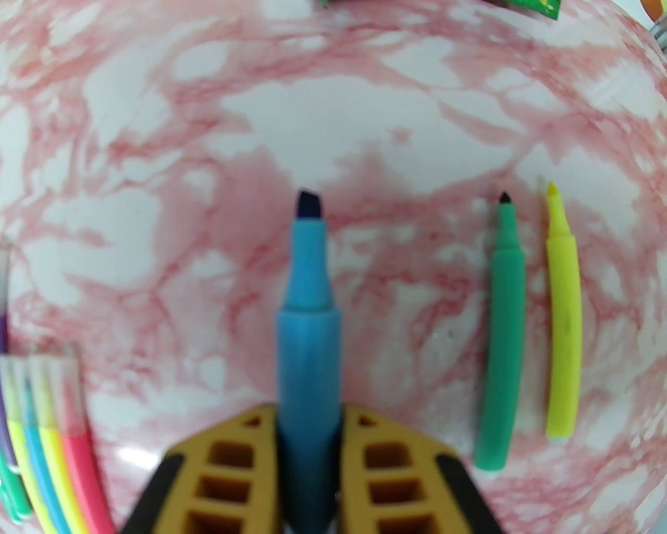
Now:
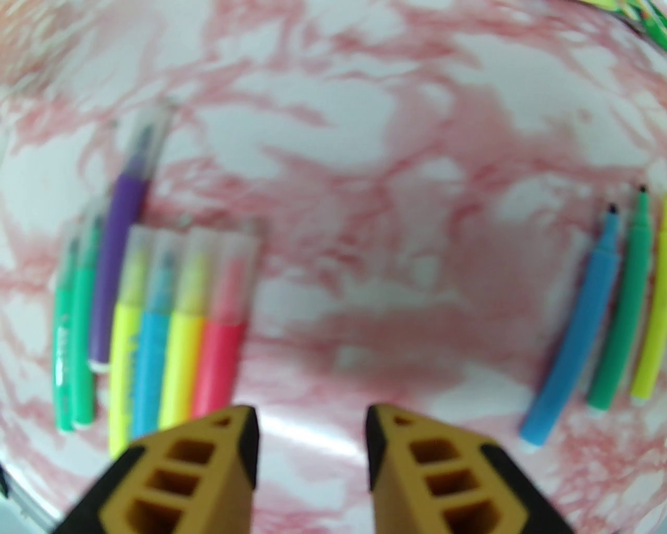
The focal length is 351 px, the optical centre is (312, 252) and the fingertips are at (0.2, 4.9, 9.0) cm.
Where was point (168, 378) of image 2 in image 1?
[54, 478]
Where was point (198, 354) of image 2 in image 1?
[65, 459]
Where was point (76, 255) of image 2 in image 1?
out of view
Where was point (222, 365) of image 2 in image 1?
[82, 468]
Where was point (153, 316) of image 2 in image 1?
[30, 429]
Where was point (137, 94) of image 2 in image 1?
out of view
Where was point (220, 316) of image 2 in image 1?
[66, 429]
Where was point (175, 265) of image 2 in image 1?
[31, 387]
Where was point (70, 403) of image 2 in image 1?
[10, 499]
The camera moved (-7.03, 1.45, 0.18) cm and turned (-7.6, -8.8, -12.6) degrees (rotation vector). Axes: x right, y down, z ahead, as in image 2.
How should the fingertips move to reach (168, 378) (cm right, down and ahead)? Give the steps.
In image 1: (54, 478)
Lens distortion: too large to triangulate
Estimated depth ≈ 13.3 cm
Right of the camera ≈ -6.2 cm
Down from the camera ≈ 5.4 cm
From the fingertips = (right, down, depth) - fingertips = (-6.2, 5.4, 13.3) - (0.2, 4.9, 9.0) = (-6.4, 0.5, 4.3) cm
Between the fingers? no
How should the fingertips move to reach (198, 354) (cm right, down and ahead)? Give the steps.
In image 1: (65, 459)
Lens distortion: too large to triangulate
Estimated depth ≈ 13.4 cm
Right of the camera ≈ -4.7 cm
Down from the camera ≈ 4.2 cm
From the fingertips = (right, down, depth) - fingertips = (-4.7, 4.2, 13.4) - (0.2, 4.9, 9.0) = (-4.9, -0.7, 4.4) cm
Between the fingers? no
